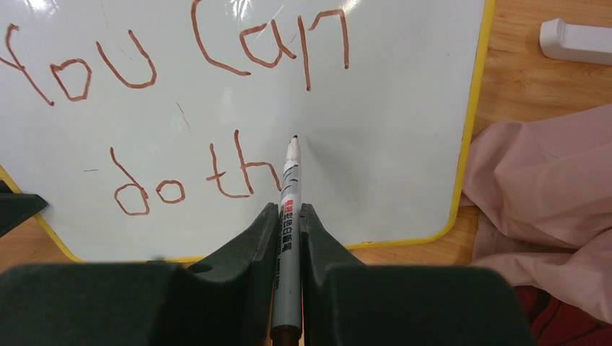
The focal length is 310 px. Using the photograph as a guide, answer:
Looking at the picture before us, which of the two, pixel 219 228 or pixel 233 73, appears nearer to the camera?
pixel 233 73

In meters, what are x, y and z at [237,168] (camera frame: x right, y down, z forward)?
(-0.049, -0.002, 0.229)

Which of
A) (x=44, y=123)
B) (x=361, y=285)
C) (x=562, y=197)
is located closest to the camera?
(x=361, y=285)

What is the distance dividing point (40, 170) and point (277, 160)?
18.2 cm

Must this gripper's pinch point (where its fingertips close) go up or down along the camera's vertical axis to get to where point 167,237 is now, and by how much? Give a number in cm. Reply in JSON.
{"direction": "down", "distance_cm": 3.9}

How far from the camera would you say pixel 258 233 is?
0.343ft

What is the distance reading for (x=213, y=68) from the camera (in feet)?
0.62

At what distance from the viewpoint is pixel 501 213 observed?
0.26 metres

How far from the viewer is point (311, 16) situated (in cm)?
17.2

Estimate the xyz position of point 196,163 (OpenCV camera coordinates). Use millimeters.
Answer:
(-79, -5, 228)

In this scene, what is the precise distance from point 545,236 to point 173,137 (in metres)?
0.26

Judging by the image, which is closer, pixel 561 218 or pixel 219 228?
pixel 561 218

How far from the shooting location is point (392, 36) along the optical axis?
6.90 inches

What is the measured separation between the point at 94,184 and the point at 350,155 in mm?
198

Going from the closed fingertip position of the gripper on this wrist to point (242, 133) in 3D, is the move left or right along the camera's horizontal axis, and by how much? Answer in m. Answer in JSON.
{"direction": "left", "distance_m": 0.036}

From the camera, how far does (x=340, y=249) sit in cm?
9.1

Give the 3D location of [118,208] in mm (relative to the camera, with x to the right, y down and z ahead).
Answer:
(-152, 31, 253)

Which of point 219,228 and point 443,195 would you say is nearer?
point 443,195

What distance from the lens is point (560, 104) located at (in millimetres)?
309

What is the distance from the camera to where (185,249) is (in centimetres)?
27.7

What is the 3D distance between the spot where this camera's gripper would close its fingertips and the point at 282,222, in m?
0.02

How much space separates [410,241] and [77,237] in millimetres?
289

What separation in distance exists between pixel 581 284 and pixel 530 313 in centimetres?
8.5

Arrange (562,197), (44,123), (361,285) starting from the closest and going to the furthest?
(361,285) < (562,197) < (44,123)

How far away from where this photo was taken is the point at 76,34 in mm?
181

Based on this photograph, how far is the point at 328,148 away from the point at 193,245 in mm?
152

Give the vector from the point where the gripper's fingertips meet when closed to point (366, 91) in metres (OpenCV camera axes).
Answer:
(0.045, -0.069, 0.044)
